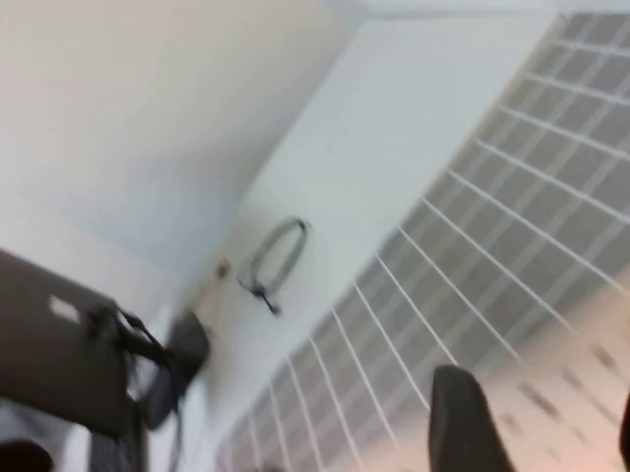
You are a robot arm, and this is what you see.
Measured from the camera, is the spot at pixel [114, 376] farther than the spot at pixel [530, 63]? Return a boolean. true
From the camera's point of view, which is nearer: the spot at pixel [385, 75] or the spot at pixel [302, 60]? the spot at pixel [385, 75]
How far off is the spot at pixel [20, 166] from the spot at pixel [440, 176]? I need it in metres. 0.811 meters
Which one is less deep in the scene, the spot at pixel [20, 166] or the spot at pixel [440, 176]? the spot at pixel [440, 176]
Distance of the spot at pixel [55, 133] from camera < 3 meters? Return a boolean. true
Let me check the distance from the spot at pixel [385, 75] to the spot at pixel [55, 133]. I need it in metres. 0.601 meters
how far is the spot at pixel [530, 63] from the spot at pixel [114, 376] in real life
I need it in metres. 0.677 meters
